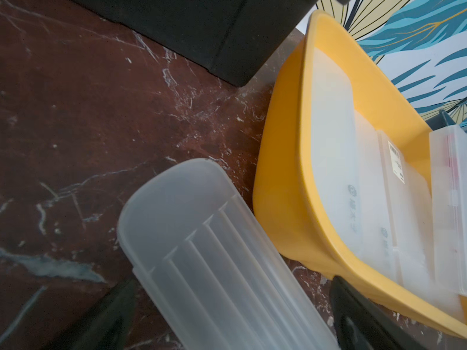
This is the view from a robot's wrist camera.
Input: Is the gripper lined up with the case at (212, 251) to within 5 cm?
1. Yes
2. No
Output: 1
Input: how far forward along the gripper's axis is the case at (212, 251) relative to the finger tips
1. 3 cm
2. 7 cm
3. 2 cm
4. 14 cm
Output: 1
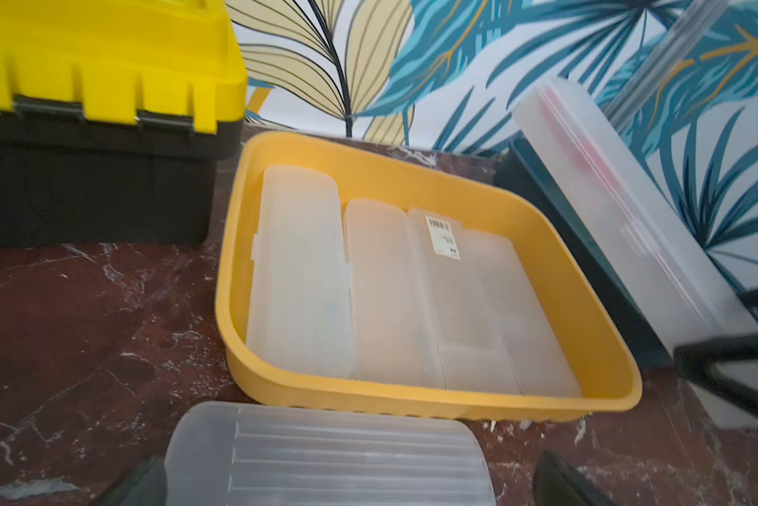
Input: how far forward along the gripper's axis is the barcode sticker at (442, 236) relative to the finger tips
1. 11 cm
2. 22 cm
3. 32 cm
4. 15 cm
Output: 3
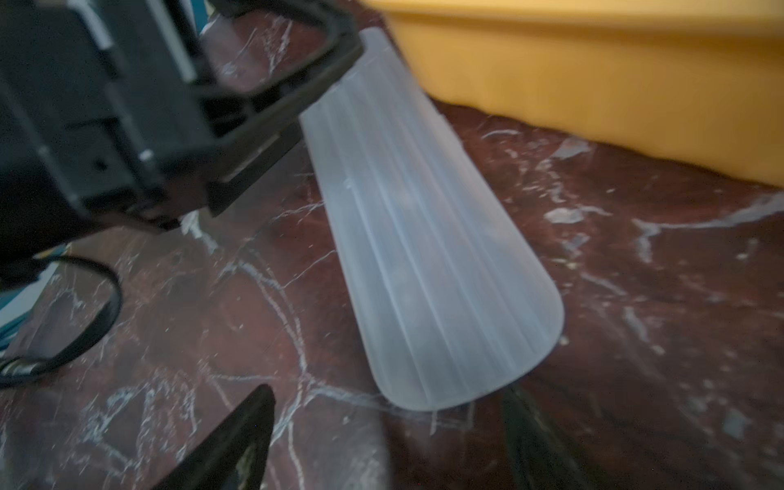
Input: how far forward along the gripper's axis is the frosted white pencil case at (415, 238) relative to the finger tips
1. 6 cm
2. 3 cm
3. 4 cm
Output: 1
